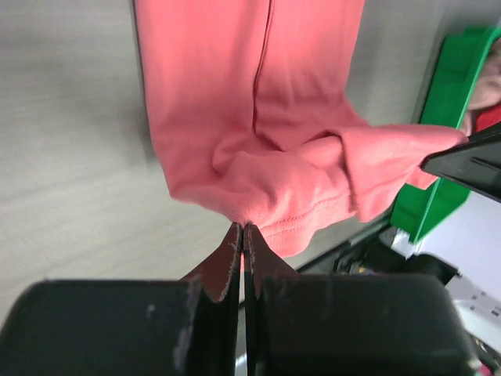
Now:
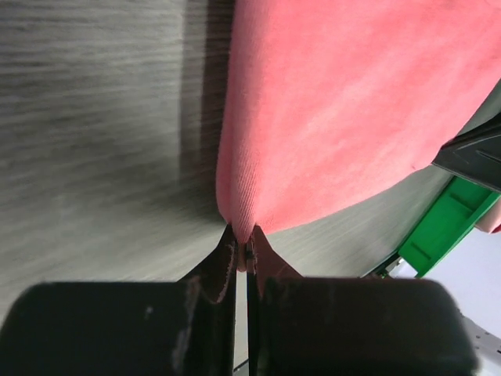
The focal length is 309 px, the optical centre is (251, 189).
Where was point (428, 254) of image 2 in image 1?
[414, 214]
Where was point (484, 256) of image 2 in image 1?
[487, 226]
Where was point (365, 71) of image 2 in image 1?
out of view
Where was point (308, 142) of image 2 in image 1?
[204, 14]
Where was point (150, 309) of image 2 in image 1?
on the gripper
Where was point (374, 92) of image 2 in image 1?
out of view
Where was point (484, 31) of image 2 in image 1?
out of view
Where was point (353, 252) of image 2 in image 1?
hidden
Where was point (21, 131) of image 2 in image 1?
out of view
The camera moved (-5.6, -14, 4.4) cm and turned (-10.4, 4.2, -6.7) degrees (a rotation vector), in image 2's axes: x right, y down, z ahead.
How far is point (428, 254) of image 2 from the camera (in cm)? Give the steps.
In image 1: (414, 214)
Lens distortion: small
Corrected for the turn = (414, 214) rotated by (10.4, -4.2, 6.7) degrees = (385, 175)
Shift in y = 175 - 254 = -79 px
Pixels from centre = 175 - 189 = -14 px
Depth = (focal length × move down - pixels from centre × move ahead) / shift = (309 × (-14) - (-14) × 4.4) / (-79) = (-4326 - (-61.6)) / (-79) = -4264.4 / (-79) = 54.0 cm
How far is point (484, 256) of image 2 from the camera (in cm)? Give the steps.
In image 1: (487, 226)
Lens distortion: small
Corrected for the turn = (487, 226) rotated by (10.4, -4.2, 6.7) degrees = (448, 194)
Shift in y = 194 - 256 = -62 px
Pixels from centre = 194 - 189 = 5 px
Depth = (focal length × move down - pixels from centre × move ahead) / shift = (309 × (-14) - 5 × 4.4) / (-62) = (-4326 - 22) / (-62) = -4348 / (-62) = 70.1 cm
